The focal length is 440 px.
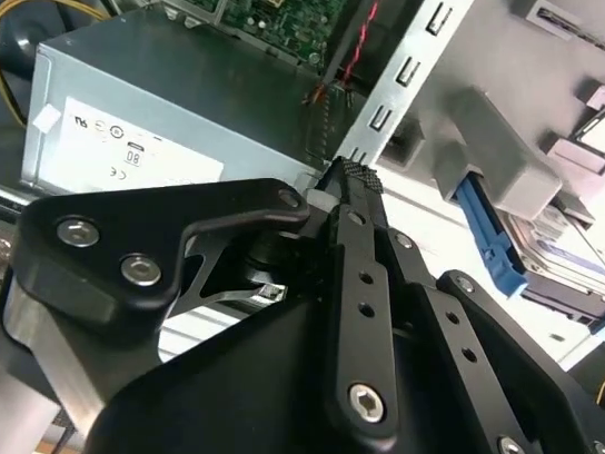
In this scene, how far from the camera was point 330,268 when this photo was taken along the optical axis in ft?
0.318

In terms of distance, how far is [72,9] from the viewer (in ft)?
1.060

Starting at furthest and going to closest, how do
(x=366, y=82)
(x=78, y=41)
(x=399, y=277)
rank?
(x=78, y=41) → (x=366, y=82) → (x=399, y=277)

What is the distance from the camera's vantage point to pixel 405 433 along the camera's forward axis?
0.070 m

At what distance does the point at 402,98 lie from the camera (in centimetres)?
17.9

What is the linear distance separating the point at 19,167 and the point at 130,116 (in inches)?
3.26

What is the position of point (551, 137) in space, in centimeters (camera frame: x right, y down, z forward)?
(20.3, -7.3, 34.8)

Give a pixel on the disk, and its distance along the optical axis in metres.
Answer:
[563,253], 0.282 metres

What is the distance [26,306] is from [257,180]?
0.057m

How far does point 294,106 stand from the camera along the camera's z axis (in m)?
0.265

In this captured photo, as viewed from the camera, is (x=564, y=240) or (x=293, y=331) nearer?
(x=293, y=331)

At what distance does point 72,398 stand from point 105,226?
2.8cm

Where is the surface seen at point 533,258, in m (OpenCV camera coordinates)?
(0.138, 0.019, 0.258)

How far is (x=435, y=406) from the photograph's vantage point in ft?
0.254

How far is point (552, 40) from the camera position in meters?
0.311

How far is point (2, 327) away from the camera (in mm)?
82

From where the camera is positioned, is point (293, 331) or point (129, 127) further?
point (129, 127)
